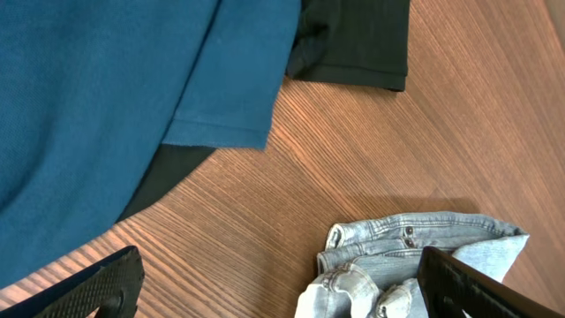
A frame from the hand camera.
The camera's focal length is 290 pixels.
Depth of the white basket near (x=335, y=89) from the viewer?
I'd need a view that shows the white basket, and this one doesn't.

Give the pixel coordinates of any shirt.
(x=107, y=79)

